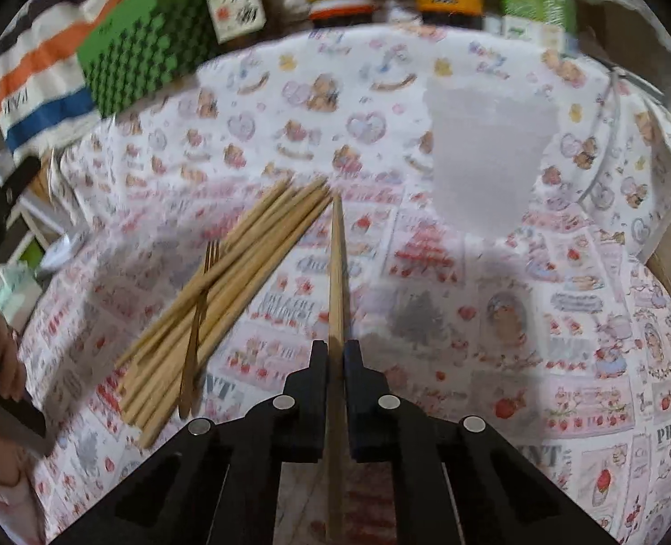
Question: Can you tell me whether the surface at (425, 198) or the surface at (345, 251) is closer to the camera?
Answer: surface at (345, 251)

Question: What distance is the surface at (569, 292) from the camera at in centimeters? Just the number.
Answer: 13.8

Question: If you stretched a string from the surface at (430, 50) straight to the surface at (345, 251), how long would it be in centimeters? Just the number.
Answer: 18.1

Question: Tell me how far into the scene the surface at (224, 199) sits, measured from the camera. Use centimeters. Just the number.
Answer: 27.4

